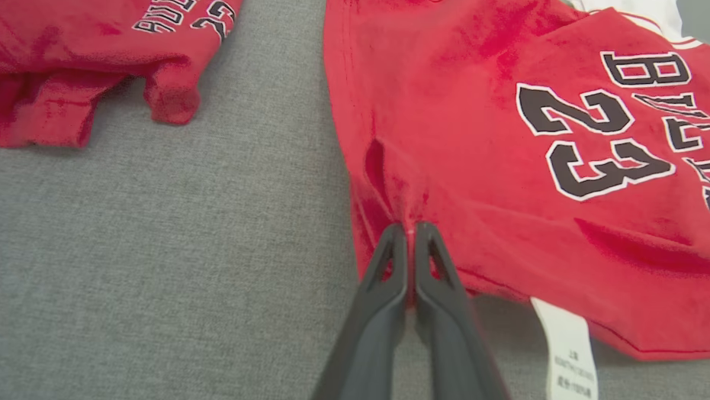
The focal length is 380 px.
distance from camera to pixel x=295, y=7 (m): 0.273
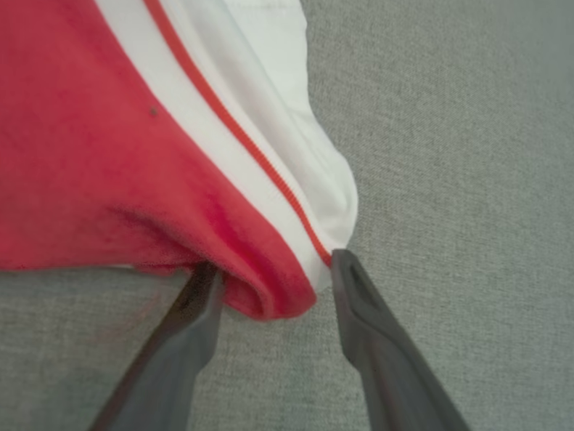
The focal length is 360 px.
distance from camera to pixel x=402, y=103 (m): 0.166
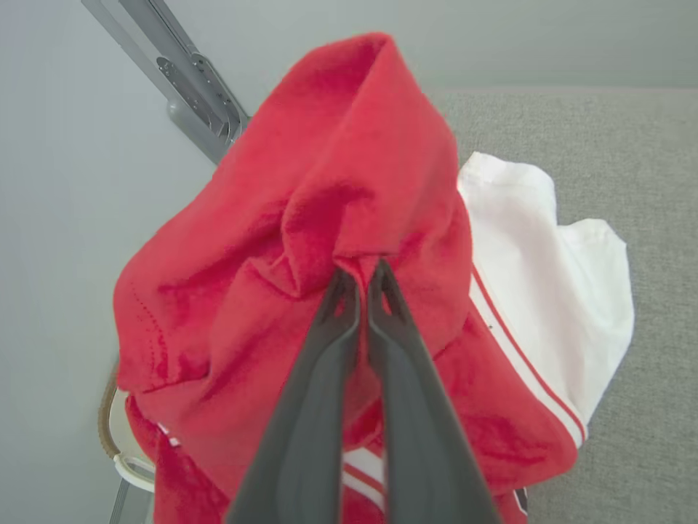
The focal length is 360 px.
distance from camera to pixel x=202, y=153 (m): 0.670
